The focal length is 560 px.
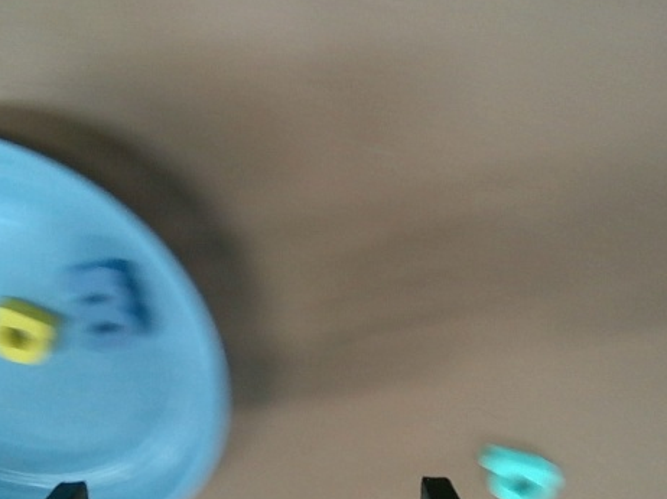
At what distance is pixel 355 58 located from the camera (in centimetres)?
18.5

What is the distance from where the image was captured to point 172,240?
0.690ft

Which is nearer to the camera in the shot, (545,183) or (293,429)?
(545,183)

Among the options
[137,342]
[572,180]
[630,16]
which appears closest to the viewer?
[630,16]

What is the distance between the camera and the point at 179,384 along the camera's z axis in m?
0.227

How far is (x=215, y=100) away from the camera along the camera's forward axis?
190 mm

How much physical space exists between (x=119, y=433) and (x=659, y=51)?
25.2 cm

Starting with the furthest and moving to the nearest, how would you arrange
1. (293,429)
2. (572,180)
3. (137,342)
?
(293,429)
(137,342)
(572,180)

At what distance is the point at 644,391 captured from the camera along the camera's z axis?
0.765ft

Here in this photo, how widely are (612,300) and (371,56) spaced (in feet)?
0.420

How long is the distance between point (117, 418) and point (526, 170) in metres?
0.196

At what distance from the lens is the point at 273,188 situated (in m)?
0.202

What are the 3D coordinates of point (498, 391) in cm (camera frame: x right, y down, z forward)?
(6.8, 5.9, 23.5)

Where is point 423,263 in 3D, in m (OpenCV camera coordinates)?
(0.033, 0.005, 0.213)

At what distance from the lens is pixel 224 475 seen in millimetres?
258

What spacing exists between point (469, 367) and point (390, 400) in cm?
3.6

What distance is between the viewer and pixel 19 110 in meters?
0.192

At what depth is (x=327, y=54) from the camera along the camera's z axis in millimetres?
184

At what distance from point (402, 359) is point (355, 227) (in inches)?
2.41

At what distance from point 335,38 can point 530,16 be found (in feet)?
0.197

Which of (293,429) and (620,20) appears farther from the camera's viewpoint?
(293,429)

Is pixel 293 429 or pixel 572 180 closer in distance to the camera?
pixel 572 180

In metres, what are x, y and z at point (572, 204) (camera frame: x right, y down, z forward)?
(0.083, -0.016, 0.203)
